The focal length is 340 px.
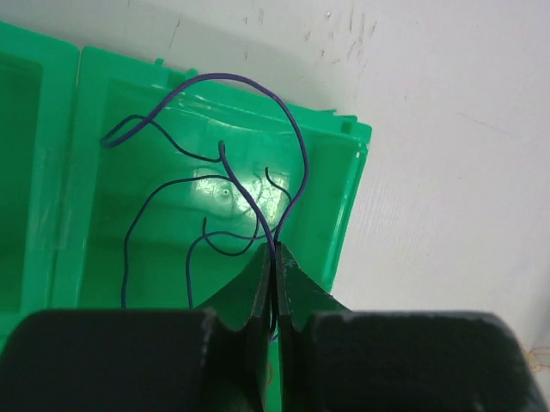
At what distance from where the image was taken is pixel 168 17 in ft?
0.656

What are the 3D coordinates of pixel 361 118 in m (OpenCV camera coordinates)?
(0.068, -0.075, 0.271)

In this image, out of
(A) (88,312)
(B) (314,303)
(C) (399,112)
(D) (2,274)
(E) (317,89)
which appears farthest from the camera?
(C) (399,112)

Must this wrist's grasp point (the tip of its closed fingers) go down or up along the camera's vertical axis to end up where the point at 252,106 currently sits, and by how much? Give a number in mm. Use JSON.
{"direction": "up", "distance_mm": 67}

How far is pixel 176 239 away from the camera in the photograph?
0.235 meters

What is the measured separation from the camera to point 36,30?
0.178m

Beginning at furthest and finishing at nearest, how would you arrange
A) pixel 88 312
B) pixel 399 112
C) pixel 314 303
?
pixel 399 112 > pixel 314 303 > pixel 88 312

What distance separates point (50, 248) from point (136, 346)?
13.2 centimetres

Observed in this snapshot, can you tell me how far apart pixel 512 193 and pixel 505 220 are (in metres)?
0.031

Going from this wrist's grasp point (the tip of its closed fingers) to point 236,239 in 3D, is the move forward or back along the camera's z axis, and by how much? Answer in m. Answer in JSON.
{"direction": "forward", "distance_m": 0.103}

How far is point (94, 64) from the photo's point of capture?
0.127 metres

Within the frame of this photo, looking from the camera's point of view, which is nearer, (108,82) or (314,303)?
(314,303)

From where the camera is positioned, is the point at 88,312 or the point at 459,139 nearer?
the point at 88,312

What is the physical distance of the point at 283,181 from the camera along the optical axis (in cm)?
25.6

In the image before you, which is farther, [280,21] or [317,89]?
[317,89]

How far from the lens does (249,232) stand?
0.256 m

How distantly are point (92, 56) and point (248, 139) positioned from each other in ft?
0.401

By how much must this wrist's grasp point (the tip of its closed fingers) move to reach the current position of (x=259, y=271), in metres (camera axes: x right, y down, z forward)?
(-0.004, 0.002, -0.044)

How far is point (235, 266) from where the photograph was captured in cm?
25.8

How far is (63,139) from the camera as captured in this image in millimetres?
128

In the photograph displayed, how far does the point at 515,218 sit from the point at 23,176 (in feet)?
1.532

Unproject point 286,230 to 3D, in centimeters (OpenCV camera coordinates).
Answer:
(0.7, 1.5, 26.9)

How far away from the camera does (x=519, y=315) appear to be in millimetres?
445

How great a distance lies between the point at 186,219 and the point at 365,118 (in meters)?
0.162

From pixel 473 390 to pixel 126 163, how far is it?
0.217m

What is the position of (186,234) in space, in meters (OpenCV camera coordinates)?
(-0.063, 0.016, 0.237)

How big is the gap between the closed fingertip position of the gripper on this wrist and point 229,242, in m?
0.107
